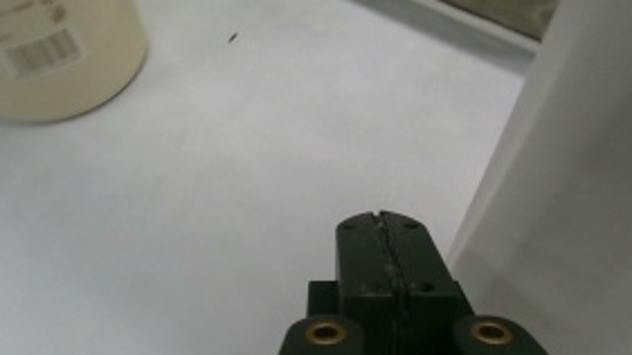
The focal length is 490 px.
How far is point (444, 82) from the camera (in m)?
0.209
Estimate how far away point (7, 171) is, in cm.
19.1
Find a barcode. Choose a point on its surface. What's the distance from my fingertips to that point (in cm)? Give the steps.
Where the fingertips would meet: at (372, 252), depth ≈ 11.2 cm
Barcode: at (48, 52), depth ≈ 17.7 cm
Forward = object depth - fingertip depth = 17.7 - 11.2 = 6.5 cm
Right of the fingertips ≈ -11.3 cm
Down from the fingertips ≈ -6.9 cm
Total distance = √(forward² + right² + down²) = √(6.5² + (-11.3)² + (-6.9)²) = 14.7 cm
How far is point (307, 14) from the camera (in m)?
0.234
